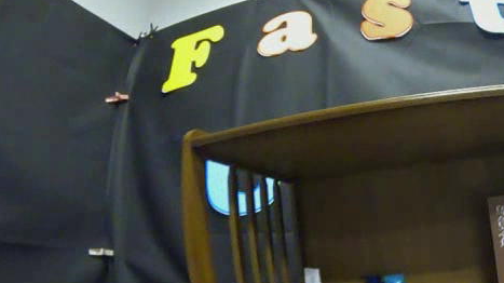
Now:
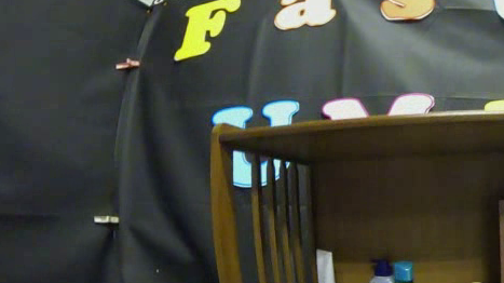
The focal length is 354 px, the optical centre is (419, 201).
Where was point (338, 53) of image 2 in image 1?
[321, 76]
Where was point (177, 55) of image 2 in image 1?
[164, 87]
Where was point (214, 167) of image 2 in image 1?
[186, 174]
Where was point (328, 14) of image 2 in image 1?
[309, 38]
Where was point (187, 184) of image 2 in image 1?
[179, 213]
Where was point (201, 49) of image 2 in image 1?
[187, 80]
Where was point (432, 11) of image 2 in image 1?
[411, 28]
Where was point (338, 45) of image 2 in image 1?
[320, 68]
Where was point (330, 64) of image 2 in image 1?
[314, 87]
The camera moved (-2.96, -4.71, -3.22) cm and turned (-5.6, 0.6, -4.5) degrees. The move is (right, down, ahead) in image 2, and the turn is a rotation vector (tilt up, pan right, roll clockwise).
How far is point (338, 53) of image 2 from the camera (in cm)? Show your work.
Same point in image 1: (321, 76)
Lens distortion: too large to triangulate
Estimated depth ≈ 112.1 cm
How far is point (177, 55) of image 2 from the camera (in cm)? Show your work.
Same point in image 1: (164, 87)
Lens distortion: too large to triangulate
Estimated depth ≈ 108.9 cm
